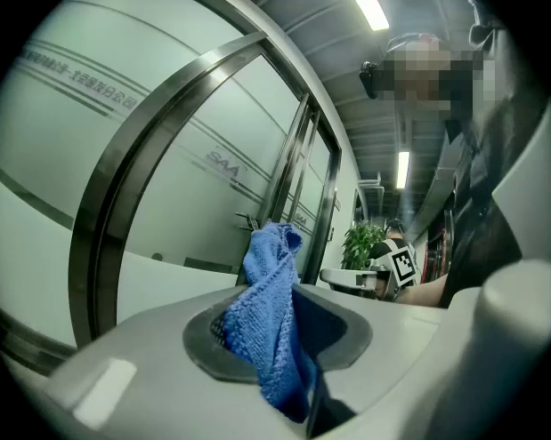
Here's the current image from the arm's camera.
Query: The point at (222, 105) nearer to the lens than the point at (336, 188)? Return a boolean.
Result: true
Query: How much depth separates the point at (258, 123) from the point at (367, 190)?
Result: approximately 2.518 m
Query: So how much further back is the point at (320, 157) than the point at (174, 180), then?
Result: approximately 0.853 m
Query: I want to know how far the point at (224, 142) is from the point at (258, 123).
Result: approximately 0.292 m
Query: Let me know the depth of the point at (224, 142).
Result: approximately 0.606 m
